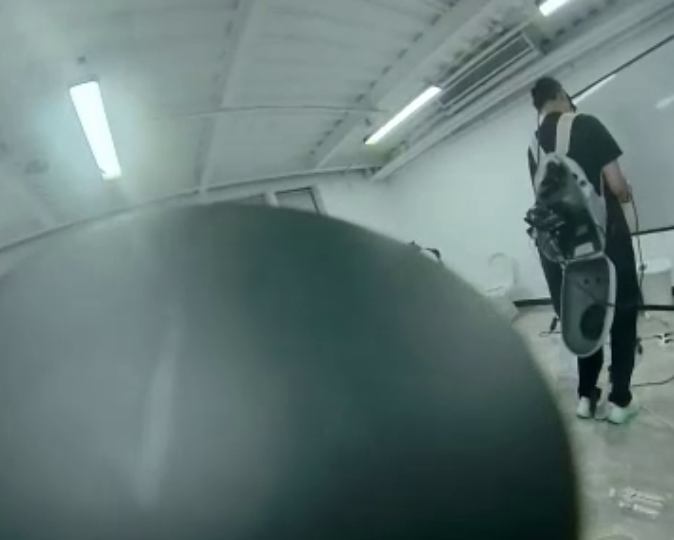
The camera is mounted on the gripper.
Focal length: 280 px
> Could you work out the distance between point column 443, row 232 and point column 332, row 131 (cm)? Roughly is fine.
~214 cm
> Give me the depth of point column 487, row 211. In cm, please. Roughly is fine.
~382 cm
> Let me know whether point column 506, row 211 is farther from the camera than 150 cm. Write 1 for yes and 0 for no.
1
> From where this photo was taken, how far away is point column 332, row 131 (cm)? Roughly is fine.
~363 cm
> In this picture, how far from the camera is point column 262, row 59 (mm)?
~2016 mm
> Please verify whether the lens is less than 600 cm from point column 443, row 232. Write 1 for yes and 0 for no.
1
